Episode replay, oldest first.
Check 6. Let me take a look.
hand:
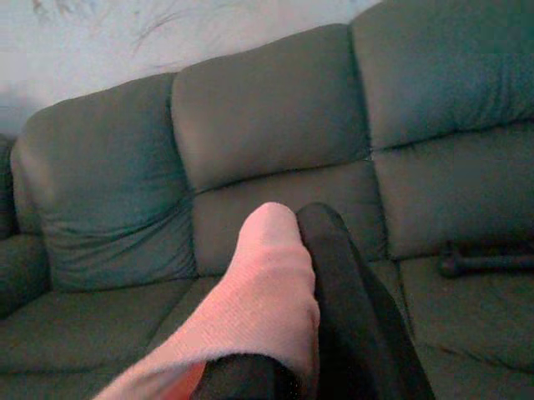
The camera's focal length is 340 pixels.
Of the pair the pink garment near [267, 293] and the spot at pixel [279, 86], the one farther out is the spot at pixel [279, 86].
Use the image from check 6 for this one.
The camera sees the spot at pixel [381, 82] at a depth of 28.5 in.
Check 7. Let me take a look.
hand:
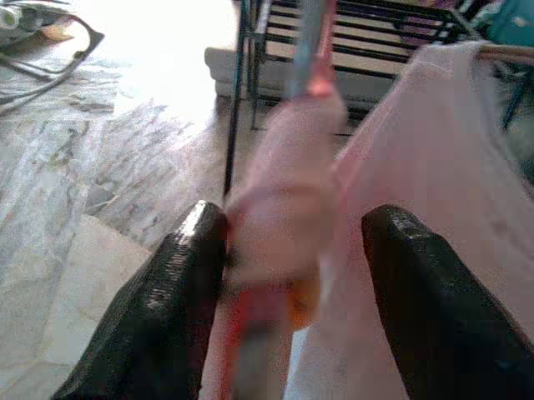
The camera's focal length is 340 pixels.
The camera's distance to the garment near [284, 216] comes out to 3.4 in.
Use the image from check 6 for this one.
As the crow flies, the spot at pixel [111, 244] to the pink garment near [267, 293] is 38.3 in.
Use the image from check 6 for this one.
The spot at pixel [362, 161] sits 31.7 in from the camera.
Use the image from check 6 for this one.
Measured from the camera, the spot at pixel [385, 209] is 30.6 in away.
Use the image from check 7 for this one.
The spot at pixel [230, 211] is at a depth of 3.7 in.
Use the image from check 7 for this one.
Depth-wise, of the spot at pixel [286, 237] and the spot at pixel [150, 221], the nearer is the spot at pixel [286, 237].
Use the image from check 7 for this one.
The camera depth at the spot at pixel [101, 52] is 56.4 in.
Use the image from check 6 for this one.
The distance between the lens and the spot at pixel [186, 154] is 35.1 in.
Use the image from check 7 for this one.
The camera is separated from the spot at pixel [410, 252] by 2.8 in.
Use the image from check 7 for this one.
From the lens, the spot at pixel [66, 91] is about 48.4 in away.
